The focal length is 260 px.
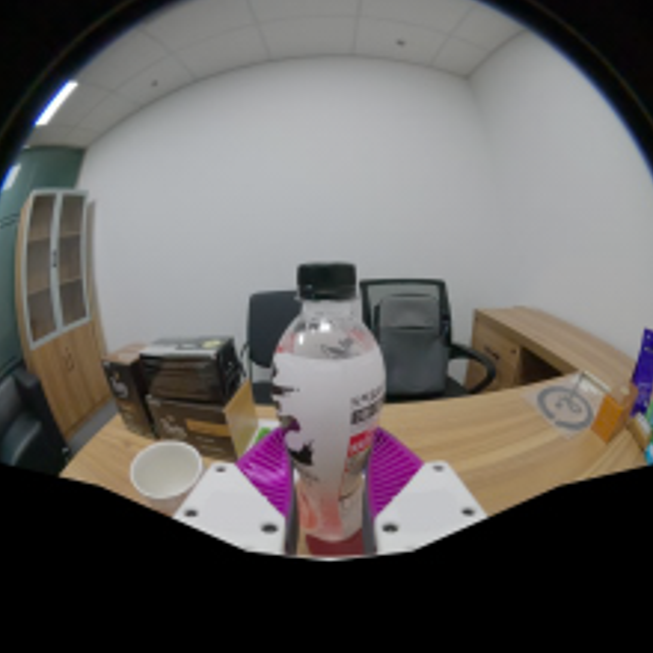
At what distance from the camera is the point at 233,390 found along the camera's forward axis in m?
0.33

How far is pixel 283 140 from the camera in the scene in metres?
1.26

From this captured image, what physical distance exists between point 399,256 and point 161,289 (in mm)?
1586

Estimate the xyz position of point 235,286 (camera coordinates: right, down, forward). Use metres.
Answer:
(-0.558, -0.247, 1.524)

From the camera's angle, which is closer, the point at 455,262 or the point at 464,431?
the point at 464,431

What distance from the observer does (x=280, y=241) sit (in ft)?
4.74

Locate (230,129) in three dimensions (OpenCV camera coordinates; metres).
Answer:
(-0.633, -1.281, 1.222)

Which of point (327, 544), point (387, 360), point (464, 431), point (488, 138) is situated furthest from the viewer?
point (488, 138)

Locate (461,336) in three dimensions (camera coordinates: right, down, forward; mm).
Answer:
(901, 70, 1571)

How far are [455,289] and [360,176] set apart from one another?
2.961ft

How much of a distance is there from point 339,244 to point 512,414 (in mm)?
1275

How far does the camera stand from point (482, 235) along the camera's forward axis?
4.532ft

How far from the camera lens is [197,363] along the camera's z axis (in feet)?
0.94

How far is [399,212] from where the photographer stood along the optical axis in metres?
1.37

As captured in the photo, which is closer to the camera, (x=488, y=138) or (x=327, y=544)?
(x=327, y=544)

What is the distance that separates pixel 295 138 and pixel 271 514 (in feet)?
5.56

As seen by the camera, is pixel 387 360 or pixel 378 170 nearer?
pixel 387 360

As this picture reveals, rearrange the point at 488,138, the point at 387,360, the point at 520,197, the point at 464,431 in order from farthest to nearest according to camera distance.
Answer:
1. the point at 488,138
2. the point at 520,197
3. the point at 387,360
4. the point at 464,431

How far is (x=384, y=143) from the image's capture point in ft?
4.10

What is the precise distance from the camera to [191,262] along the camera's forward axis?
1485mm

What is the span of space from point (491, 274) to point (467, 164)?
2.485 feet

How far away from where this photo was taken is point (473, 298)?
149.7cm

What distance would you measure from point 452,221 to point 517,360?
97.6cm
